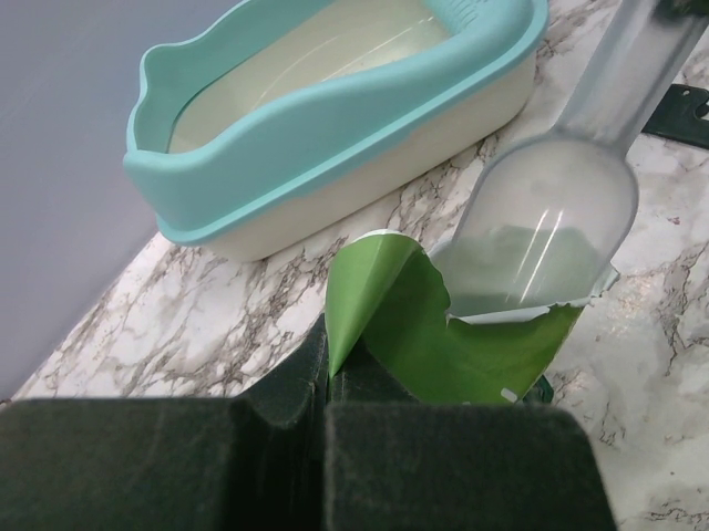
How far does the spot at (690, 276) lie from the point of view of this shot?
31 centimeters
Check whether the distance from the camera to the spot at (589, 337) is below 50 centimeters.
yes
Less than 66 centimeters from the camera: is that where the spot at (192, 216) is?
yes
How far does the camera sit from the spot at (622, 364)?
31 centimeters
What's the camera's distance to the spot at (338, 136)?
40 centimeters
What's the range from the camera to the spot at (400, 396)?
8 centimeters
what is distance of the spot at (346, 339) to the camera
10 centimeters
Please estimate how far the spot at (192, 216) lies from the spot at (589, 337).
38 centimeters
